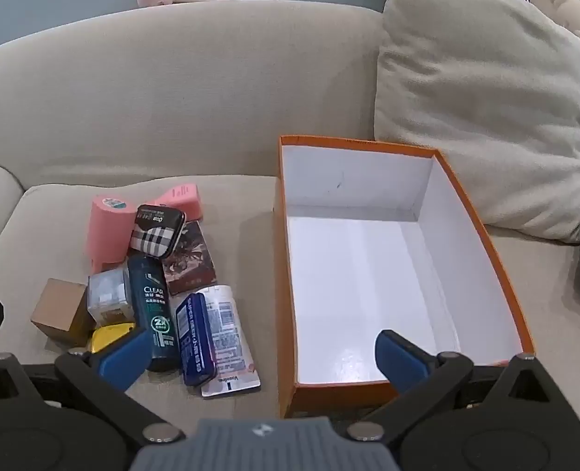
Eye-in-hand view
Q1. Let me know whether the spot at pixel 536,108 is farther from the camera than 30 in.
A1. No

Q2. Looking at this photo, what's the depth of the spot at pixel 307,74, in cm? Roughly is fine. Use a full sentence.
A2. The spot at pixel 307,74 is at a depth of 48 cm.

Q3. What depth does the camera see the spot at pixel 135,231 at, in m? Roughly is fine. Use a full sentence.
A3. The spot at pixel 135,231 appears at a camera distance of 0.37 m.

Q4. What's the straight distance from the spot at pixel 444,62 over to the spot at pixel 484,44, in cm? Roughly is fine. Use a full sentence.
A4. Measured in 3D, the distance from the spot at pixel 444,62 to the spot at pixel 484,44 is 7 cm.

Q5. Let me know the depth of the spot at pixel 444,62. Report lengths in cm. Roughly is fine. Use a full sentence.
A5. From the viewpoint of this photo, the spot at pixel 444,62 is 38 cm away.

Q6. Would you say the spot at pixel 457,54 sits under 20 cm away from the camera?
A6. No

